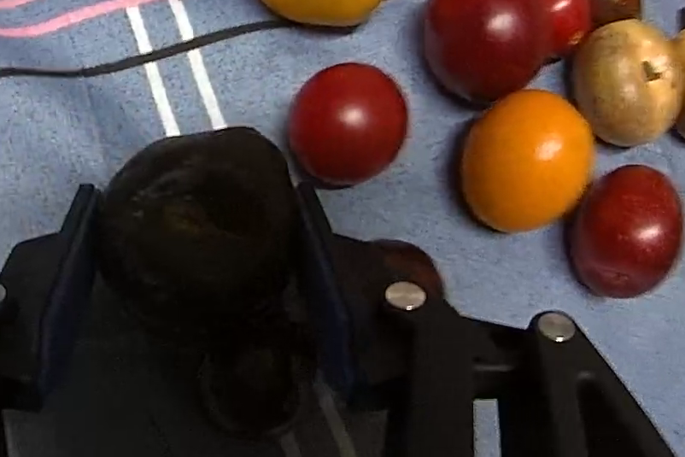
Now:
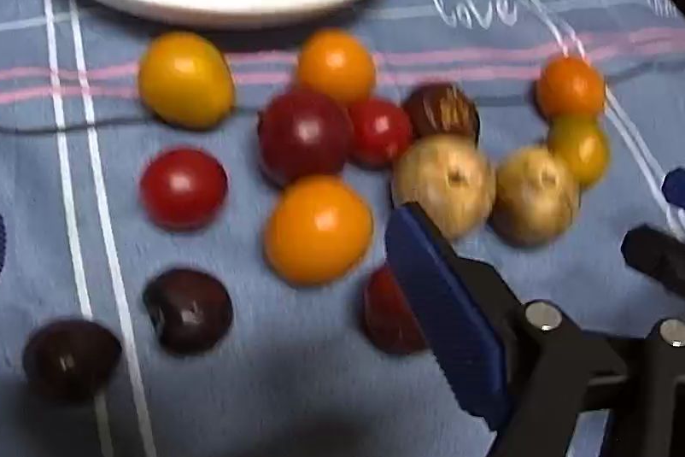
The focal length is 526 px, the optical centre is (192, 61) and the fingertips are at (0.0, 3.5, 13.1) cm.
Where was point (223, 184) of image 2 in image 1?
[402, 108]
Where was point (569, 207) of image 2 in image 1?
out of view
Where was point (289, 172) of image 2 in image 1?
[476, 80]
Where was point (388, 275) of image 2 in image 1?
[606, 203]
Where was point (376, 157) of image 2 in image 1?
[556, 50]
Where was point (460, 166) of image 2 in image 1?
[654, 56]
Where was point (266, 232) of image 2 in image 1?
[463, 168]
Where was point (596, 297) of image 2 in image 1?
out of view
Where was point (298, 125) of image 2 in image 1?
[491, 19]
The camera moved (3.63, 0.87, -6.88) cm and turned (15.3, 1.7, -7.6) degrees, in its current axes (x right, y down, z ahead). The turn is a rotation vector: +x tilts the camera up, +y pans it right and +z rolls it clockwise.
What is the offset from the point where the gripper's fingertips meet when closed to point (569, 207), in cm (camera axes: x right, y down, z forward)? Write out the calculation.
Match in image 1: out of view, so can't triangulate
Depth ≈ 17.6 cm
Right of the camera ≈ 16.1 cm
Down from the camera ≈ 6.3 cm
Offset = (right, down, depth) - fingertips = (16.1, 6.3, 17.6) - (0.0, 3.5, 13.1) = (16.1, 2.8, 4.5) cm
Would the fingertips close on that exact spot? no
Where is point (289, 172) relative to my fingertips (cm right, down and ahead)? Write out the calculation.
Match in image 1: (476, 80)
Lens distortion: too large to triangulate
Depth ≈ 19.1 cm
Right of the camera = (x - centre x) · depth / focal length = (289 - 192) · 19.1 / 526 = 3.5 cm
Down from the camera = (y - centre y) · depth / focal length = (172 - 61) · 19.1 / 526 = 4.0 cm
Offset = (right, down, depth) - fingertips = (3.5, 4.0, 19.1) - (0.0, 3.5, 13.1) = (3.5, 0.5, 6.0) cm
Would the fingertips close on that exact spot? no
